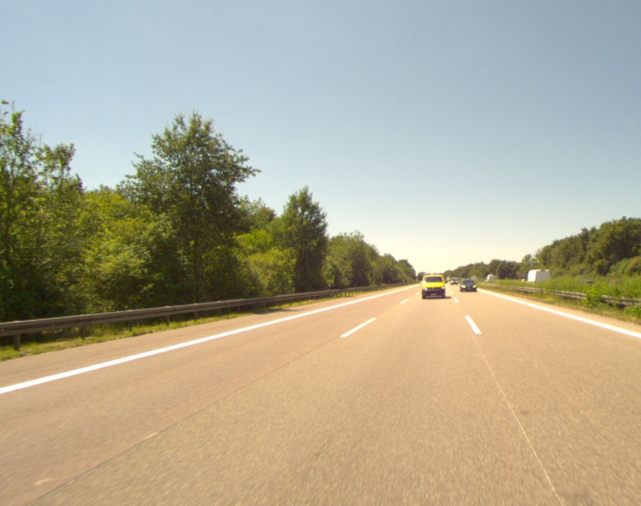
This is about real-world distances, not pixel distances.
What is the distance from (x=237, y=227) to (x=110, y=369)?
18.0 m

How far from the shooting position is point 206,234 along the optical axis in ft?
101

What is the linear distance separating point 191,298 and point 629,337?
72.3ft

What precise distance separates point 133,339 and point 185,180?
47.4 feet

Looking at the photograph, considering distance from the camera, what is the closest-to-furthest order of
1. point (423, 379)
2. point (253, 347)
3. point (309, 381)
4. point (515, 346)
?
point (423, 379) < point (309, 381) < point (515, 346) < point (253, 347)

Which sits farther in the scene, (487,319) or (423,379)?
(487,319)

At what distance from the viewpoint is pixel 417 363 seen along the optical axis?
8475 millimetres

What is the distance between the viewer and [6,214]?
59.4 ft

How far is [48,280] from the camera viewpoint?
18.3m

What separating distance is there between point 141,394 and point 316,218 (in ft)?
139

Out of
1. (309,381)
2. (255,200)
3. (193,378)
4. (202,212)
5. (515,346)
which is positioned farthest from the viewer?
(255,200)

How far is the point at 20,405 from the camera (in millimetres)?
7772

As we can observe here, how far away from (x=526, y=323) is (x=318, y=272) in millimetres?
39366

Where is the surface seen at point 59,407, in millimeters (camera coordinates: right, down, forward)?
(-3480, 2212, 7369)

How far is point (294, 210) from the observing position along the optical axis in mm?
47941

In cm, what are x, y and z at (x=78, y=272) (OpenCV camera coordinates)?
(-886, 89, 2060)

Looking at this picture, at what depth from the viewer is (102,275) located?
22552mm

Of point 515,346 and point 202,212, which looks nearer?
point 515,346

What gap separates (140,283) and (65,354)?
1102cm

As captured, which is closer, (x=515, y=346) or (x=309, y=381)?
(x=309, y=381)

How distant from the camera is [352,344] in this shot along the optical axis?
38.6 ft

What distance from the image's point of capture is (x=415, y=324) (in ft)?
52.2

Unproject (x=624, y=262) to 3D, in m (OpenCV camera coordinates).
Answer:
(51.75, 1.27, 66.74)
